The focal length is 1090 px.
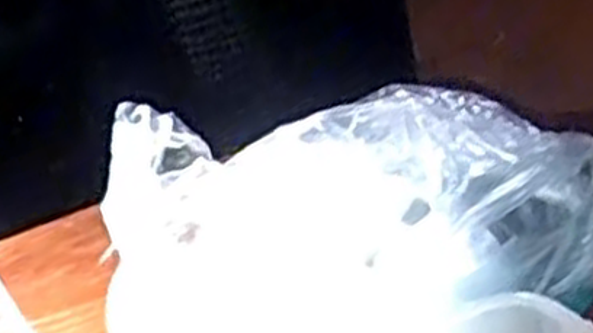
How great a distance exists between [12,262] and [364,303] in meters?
0.27

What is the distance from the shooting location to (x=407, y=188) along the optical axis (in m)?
0.55

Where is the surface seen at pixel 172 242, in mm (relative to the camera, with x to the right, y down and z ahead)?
(-64, 39, 567)

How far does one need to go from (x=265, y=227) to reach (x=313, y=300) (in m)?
0.05

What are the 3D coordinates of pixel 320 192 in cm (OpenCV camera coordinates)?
(1.3, 1.4, 57.2)

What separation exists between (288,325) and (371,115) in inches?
4.40

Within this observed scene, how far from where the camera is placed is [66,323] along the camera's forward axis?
0.63 metres

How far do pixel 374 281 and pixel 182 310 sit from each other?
9.7cm

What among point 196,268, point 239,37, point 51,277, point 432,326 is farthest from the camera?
point 239,37

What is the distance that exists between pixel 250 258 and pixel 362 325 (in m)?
0.07

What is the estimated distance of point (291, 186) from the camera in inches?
22.76

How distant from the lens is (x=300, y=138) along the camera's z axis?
58.4 cm

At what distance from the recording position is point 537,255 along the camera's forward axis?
0.51 m

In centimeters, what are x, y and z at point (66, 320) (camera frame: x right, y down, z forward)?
(-13.2, 8.8, 63.2)

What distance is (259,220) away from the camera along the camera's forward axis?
1.881 feet

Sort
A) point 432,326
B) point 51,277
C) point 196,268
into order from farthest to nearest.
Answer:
point 51,277, point 196,268, point 432,326

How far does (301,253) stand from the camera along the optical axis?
0.56m

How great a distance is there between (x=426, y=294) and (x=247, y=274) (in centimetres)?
9.4

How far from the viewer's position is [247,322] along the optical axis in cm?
54.4

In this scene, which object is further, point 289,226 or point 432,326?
point 289,226

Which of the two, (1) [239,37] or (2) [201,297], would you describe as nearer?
(2) [201,297]

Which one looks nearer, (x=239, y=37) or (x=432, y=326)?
(x=432, y=326)

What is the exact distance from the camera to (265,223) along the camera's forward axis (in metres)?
0.57
